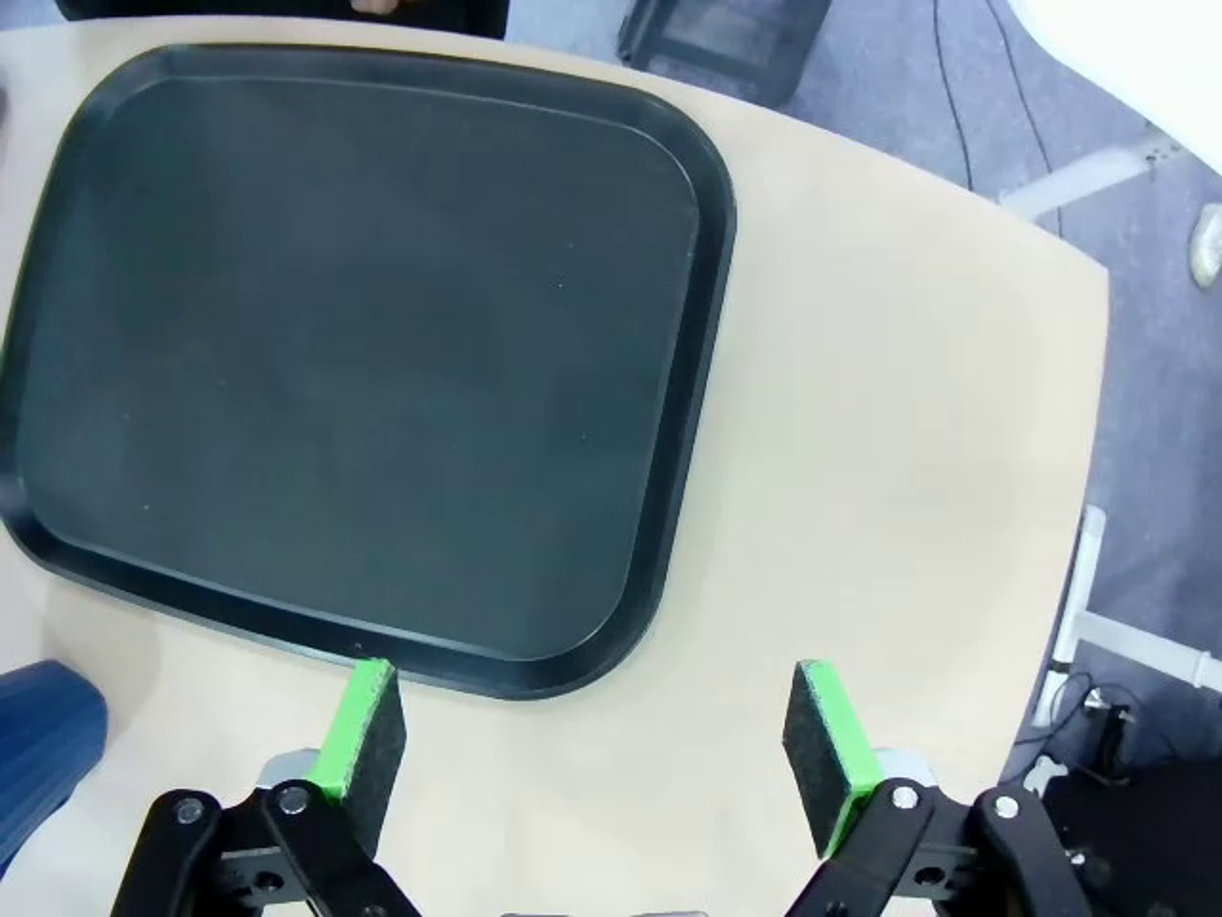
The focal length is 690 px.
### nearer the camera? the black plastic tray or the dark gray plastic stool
black plastic tray

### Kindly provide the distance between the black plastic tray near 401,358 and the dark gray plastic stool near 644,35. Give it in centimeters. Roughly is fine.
102

